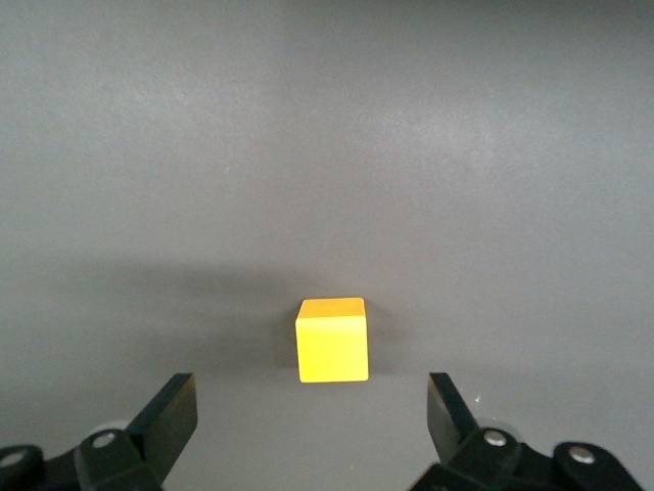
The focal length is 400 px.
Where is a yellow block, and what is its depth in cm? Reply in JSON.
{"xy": [330, 324], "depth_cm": 27.7}
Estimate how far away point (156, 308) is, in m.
0.333
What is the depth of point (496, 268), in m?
0.319
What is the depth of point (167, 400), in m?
0.128
